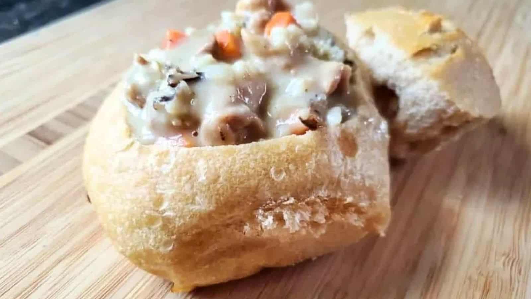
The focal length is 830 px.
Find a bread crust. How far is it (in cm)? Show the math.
Location: (236, 194)
Opposite edges: (94, 203), (387, 188)
Apparent span = sqrt((387 - 94)**2 + (203 - 188)**2) = 293 px
Real span ~ 10.1 cm
Distance = focal length * real span / apparent span = 830 * 10.1 / 293 = 28.6 cm
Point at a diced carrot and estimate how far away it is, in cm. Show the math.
Location: (280, 21)
Opposite edges: (265, 27), (292, 15)
Apparent span = sqrt((292 - 265)**2 + (27 - 15)**2) = 30 px
Real span ~ 1.1 cm
Distance = focal length * real span / apparent span = 830 * 1.1 / 30 = 30.4 cm
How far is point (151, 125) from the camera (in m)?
0.29
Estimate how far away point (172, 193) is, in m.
0.28
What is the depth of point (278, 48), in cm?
30.1
